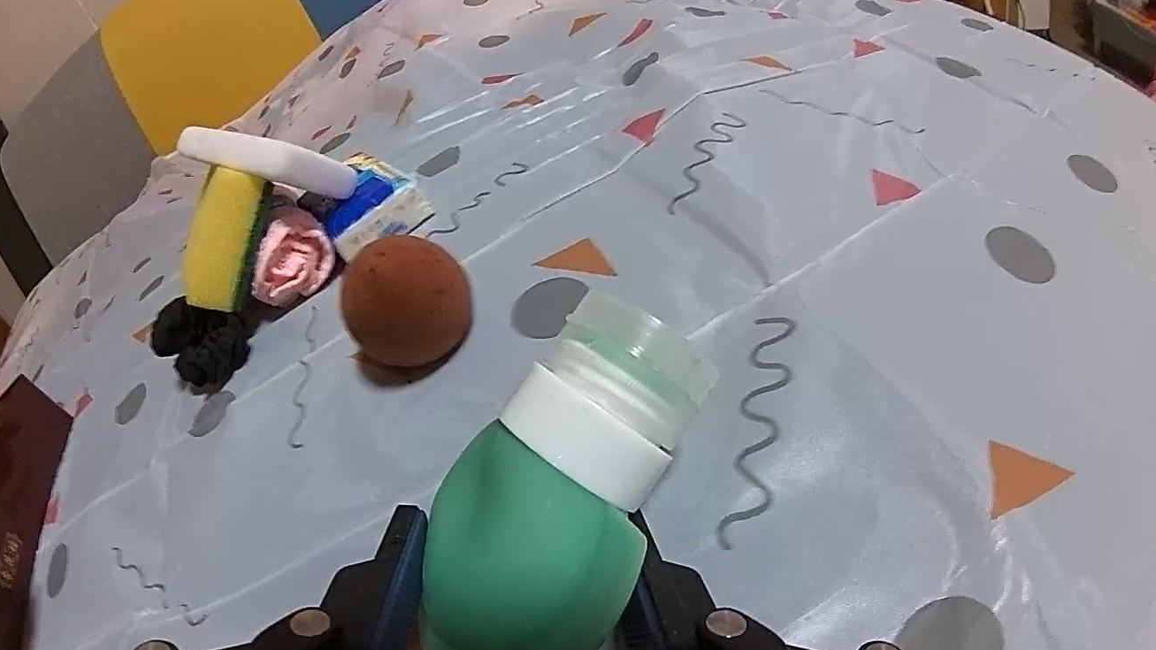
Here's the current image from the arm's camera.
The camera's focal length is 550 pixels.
> Should a planner that only sees the left half of the picture be able to grasp the yellow sponge?
yes
> In a mirror-image copy of this photo, is the yellow sponge to the left or right of the brown ball?
right
> Suppose a robot drags the brown ball a little to the left. Relative to the image, is that away from the centre or toward the centre?
away from the centre
